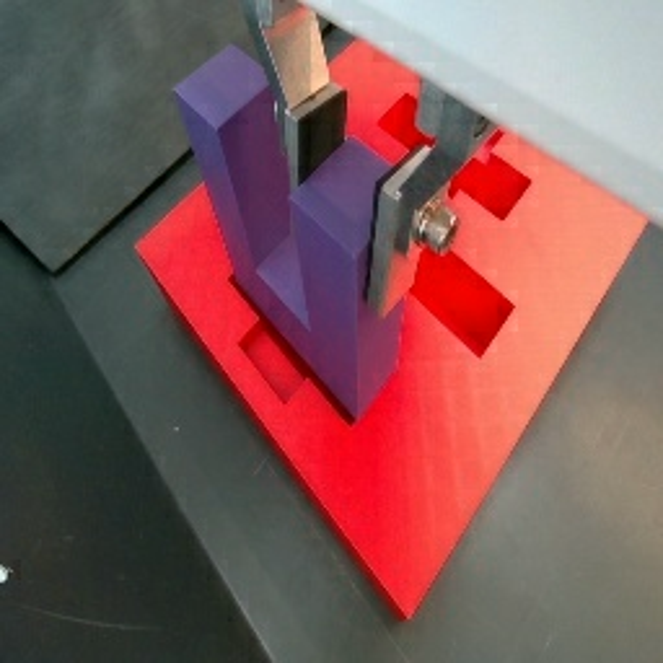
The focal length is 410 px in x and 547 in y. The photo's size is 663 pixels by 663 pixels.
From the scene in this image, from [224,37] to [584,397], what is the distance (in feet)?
1.207

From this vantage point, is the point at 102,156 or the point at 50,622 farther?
the point at 102,156

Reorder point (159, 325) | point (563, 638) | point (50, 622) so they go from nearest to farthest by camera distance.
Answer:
point (50, 622) → point (563, 638) → point (159, 325)

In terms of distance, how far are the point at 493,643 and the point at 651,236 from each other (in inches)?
9.69

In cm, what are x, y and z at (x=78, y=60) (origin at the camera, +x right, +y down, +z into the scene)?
(-19.7, -16.5, 32.2)

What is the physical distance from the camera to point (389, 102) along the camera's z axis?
0.295m

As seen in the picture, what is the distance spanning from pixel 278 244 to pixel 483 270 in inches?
4.65

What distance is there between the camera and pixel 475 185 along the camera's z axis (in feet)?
0.955

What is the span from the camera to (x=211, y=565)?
0.770 feet

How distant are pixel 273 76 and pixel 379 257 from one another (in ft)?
0.177

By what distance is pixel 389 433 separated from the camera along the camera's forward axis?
0.666ft

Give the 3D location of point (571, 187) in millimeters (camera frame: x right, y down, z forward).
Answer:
(155, -69, 251)

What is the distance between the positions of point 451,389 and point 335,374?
2.45 inches

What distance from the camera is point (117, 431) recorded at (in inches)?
10.20

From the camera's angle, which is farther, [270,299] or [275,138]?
[270,299]

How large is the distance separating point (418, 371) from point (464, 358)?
26 millimetres

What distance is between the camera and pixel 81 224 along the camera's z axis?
33.4cm

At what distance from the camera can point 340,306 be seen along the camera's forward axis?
0.153 meters

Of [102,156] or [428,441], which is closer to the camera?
[428,441]

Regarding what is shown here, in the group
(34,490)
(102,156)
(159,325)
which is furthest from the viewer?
(102,156)

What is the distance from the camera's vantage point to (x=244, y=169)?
0.176 meters

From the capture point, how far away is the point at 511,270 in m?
0.233

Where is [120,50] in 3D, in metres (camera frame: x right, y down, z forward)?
(-0.169, -0.178, 0.334)
